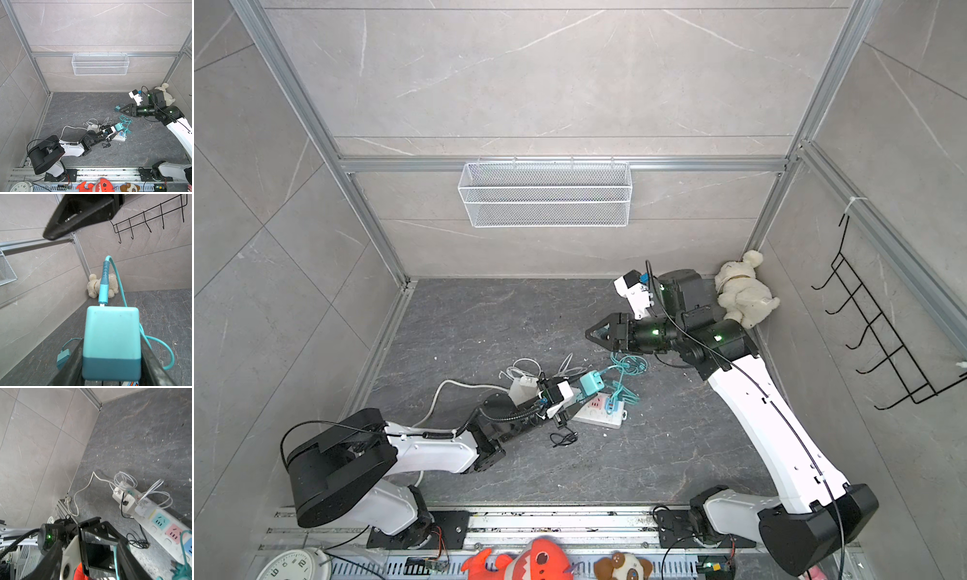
The range from the camera to the spot at (x=7, y=237) is 521 millimeters.
The teal plug seen at (x=111, y=340) appears at a camera distance of 76 millimeters.
The scene depth at the spot at (x=12, y=323) is 526 millimeters.
